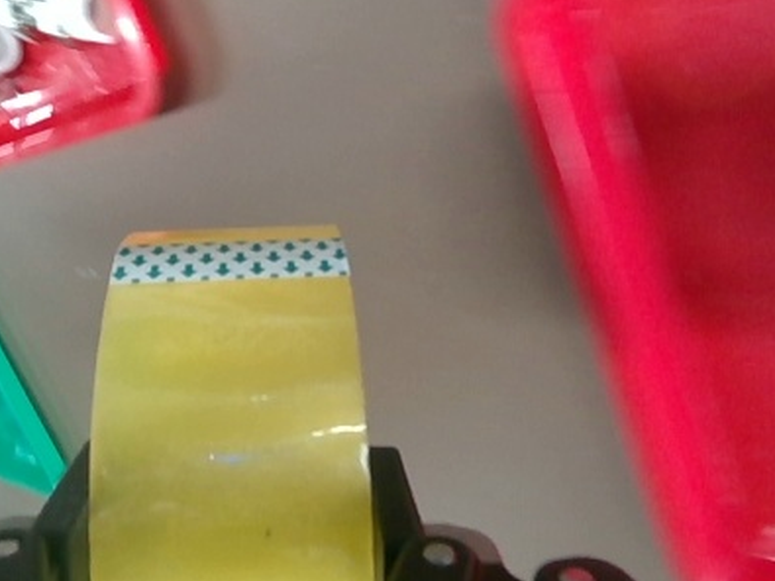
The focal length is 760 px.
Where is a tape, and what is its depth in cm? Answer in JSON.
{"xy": [228, 511], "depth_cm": 14.5}
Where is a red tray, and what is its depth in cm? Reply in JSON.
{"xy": [713, 34], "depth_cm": 27.8}
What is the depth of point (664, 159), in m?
0.310
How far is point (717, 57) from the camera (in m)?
0.281
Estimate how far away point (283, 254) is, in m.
0.177
